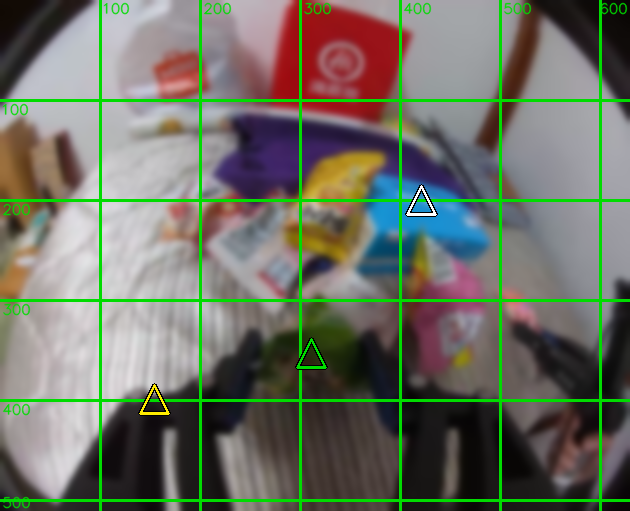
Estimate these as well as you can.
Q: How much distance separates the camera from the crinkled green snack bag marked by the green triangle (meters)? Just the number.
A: 0.087
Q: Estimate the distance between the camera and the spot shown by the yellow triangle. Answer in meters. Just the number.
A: 0.064
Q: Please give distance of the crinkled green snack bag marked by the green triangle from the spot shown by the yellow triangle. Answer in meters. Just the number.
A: 0.062
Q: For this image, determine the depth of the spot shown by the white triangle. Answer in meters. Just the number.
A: 0.198
